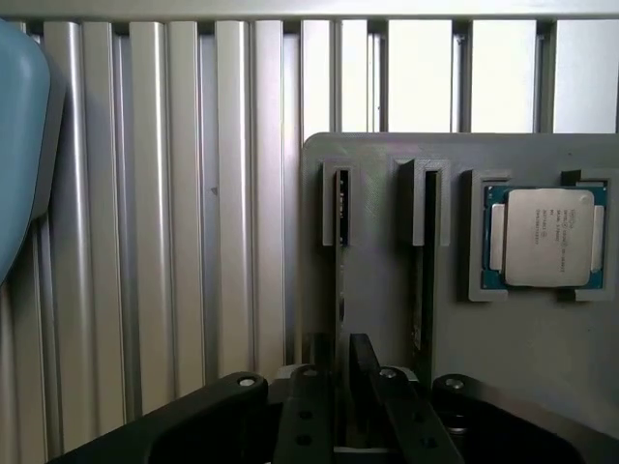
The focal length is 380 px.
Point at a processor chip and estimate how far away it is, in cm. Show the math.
Location: (548, 224)
Edge pixels: (546, 286), (551, 188)
Apparent size = sqrt((551 - 546)**2 + (286 - 188)**2) = 98 px
Real size ~ 4.2 cm
Distance = focal length * real size / apparent size = 380 * 4.2 / 98 = 16.3 cm
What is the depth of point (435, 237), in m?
0.149
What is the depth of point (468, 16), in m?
0.177
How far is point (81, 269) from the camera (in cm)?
18.5
